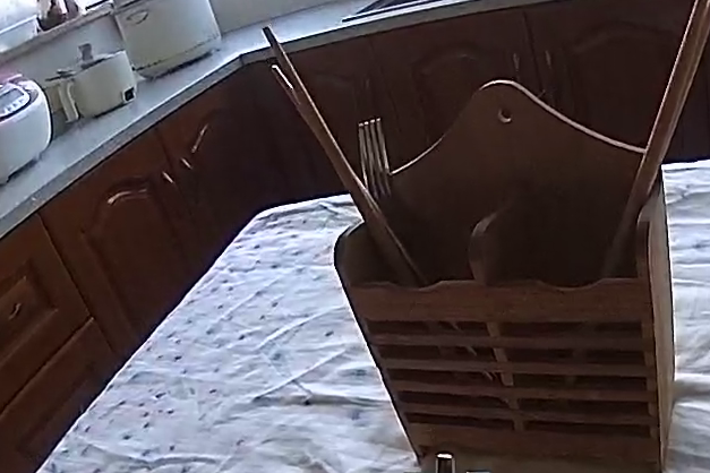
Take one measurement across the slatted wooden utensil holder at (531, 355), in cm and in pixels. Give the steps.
Physical size: about 19.1 cm
Edge pixels: (494, 454), (519, 86)
Size in the image = sqrt((519 - 494)^2 + (454 - 86)^2) = 369 px
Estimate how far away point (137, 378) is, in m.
0.549
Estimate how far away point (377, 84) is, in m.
1.544
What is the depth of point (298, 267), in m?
0.636
